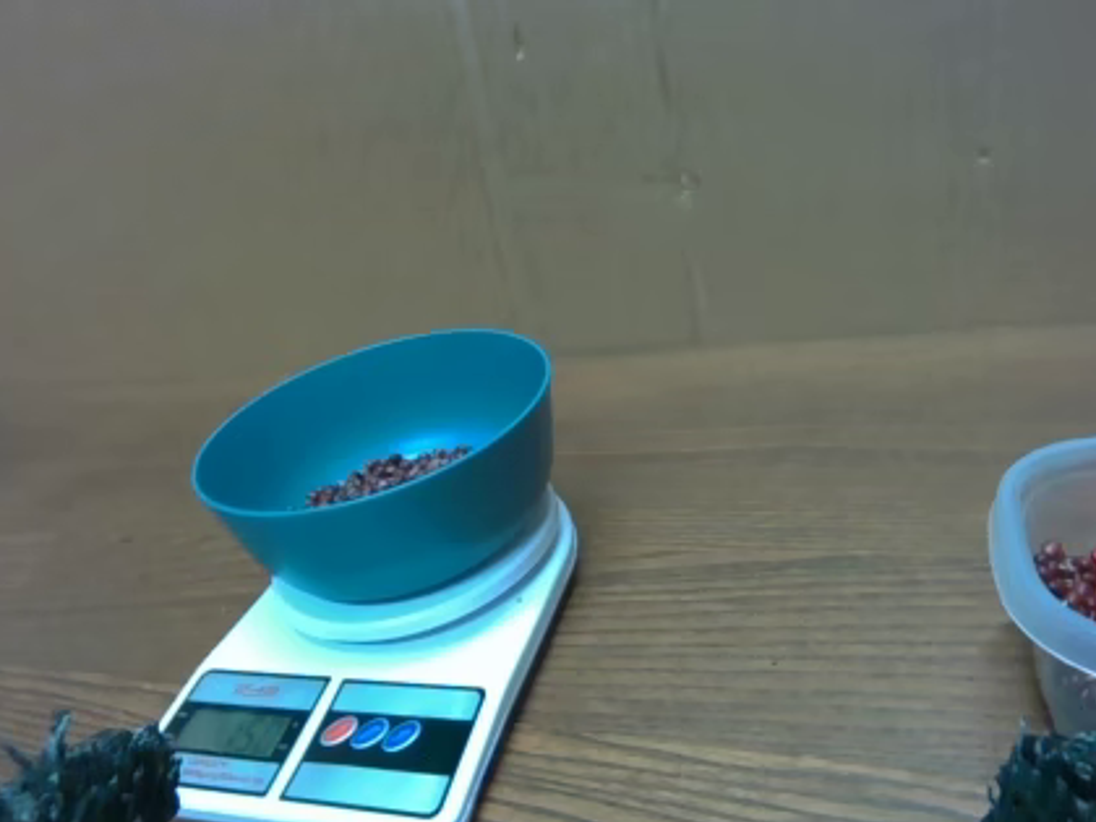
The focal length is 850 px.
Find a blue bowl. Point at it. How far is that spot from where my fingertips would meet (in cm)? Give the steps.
Where the fingertips would meet: pixel (588, 778), depth ≈ 9.5 cm
Blue bowl: pixel (444, 390), depth ≈ 46.4 cm
Forward = object depth - fingertip depth = 46.4 - 9.5 = 36.9 cm
Right of the fingertips ≈ -7.9 cm
Down from the fingertips ≈ -7.7 cm
Total distance = sqrt(forward^2 + right^2 + down^2) = sqrt(36.9^2 + (-7.9)^2 + (-7.7)^2) = 38.5 cm
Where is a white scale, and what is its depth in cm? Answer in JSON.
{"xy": [345, 705], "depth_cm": 34.6}
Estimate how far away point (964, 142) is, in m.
0.52
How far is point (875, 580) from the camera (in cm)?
38.0
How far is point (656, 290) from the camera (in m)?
0.63
